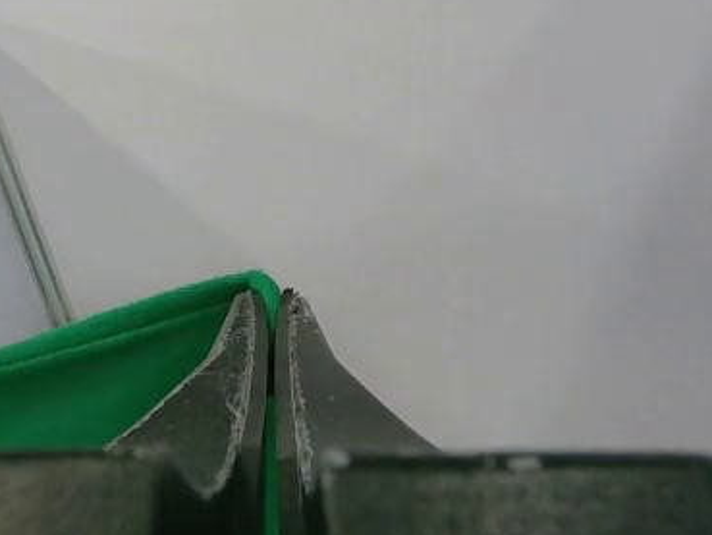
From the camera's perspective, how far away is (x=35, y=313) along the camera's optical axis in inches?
45.22

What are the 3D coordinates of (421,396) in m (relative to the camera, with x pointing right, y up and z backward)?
(0.081, -0.163, -0.992)

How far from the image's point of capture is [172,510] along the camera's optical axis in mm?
41

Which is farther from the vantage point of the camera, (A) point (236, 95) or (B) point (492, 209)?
(A) point (236, 95)

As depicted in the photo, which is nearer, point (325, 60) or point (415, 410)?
point (325, 60)

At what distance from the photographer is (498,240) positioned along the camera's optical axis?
0.876 m

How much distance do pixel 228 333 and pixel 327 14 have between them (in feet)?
2.583

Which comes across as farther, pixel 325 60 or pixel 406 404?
pixel 406 404

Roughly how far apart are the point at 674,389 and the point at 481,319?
0.712ft

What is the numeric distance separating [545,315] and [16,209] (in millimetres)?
787

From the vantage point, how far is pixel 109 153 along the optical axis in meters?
1.036

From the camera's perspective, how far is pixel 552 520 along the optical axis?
1.33 inches

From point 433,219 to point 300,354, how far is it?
2.605 feet

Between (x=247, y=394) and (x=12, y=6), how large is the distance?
1098 mm

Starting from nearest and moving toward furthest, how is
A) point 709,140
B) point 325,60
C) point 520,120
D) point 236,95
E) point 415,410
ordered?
point 709,140
point 520,120
point 325,60
point 236,95
point 415,410

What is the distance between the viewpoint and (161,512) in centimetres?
3.9

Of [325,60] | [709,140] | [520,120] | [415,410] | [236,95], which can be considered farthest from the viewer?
[415,410]

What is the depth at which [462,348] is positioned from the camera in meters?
0.945

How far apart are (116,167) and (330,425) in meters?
1.023

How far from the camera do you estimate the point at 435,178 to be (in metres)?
0.876

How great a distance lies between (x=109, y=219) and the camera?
3.535 feet

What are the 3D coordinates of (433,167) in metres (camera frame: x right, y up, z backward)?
(0.087, 0.116, -0.872)

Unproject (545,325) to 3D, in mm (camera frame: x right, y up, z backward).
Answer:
(214, -65, -896)
